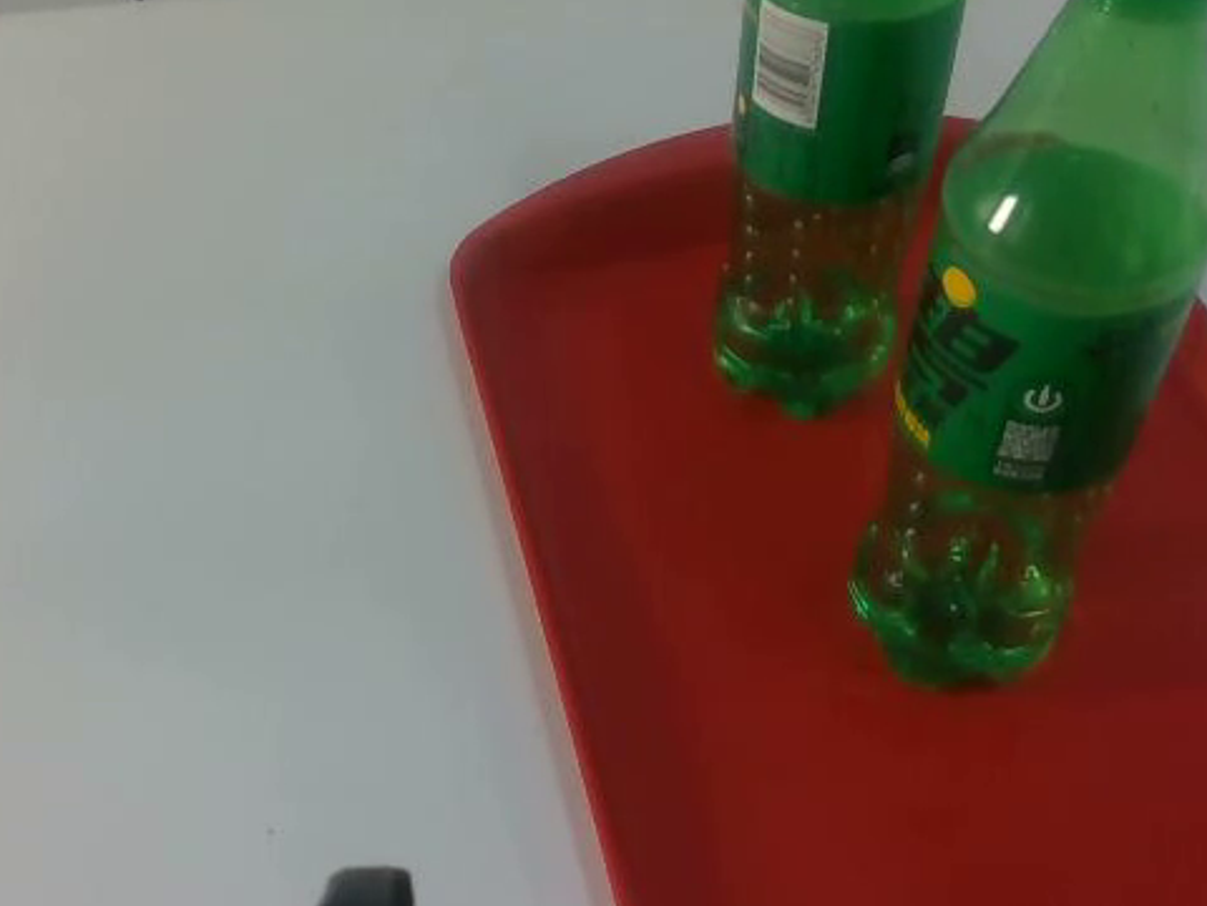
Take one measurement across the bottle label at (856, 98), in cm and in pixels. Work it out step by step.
Actual size ≈ 5.8 cm
Edges: (738, 96), (944, 101)
Apparent size = √((944 − 738)² + (101 − 96)²) = 206 px
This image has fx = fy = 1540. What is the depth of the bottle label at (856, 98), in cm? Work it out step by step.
Depth = focal length × actual size ÷ apparent size = 1540 × 5.8 ÷ 206 = 43.4 cm
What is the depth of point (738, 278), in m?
0.519
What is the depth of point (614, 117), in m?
0.656
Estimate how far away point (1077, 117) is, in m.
0.324
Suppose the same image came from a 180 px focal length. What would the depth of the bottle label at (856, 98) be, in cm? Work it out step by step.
Depth = focal length × actual size ÷ apparent size = 180 × 5.8 ÷ 206 = 5.1 cm
